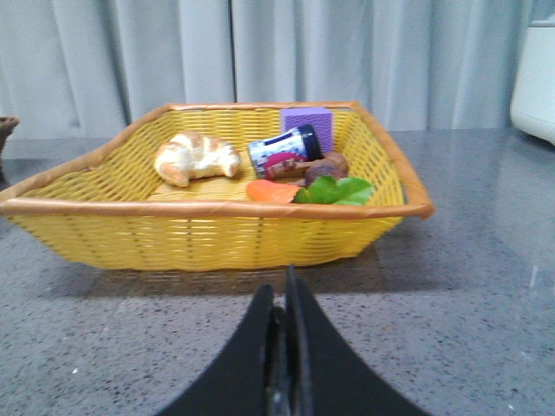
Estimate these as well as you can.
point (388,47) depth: 69.8 cm
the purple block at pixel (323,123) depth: 51.7 cm
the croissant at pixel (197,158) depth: 49.3 cm
